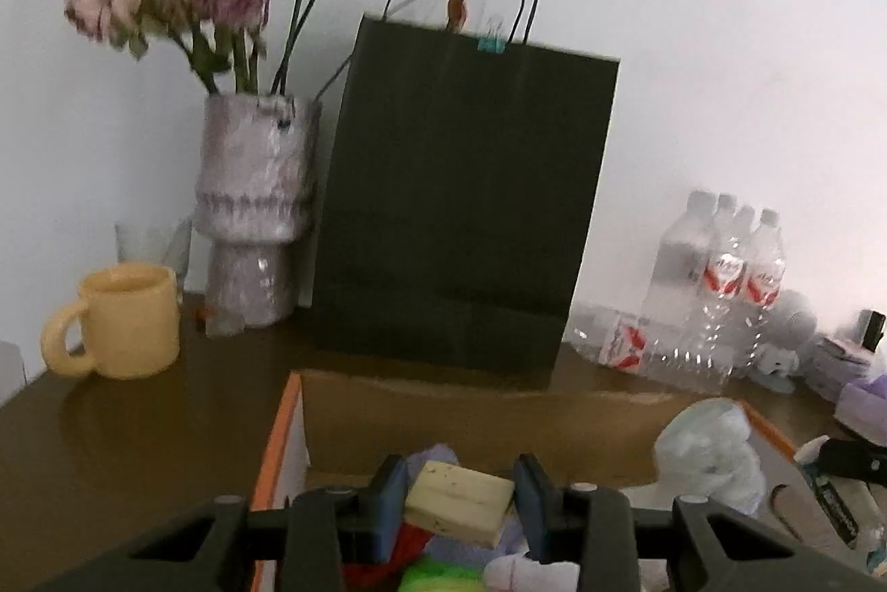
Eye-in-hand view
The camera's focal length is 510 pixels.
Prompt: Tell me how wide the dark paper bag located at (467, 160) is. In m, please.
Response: 0.251 m

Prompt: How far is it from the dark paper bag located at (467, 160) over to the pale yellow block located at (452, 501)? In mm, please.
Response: 383 mm

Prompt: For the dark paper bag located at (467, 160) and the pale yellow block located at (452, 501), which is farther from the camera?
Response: the dark paper bag

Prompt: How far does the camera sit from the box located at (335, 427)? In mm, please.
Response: 311 mm

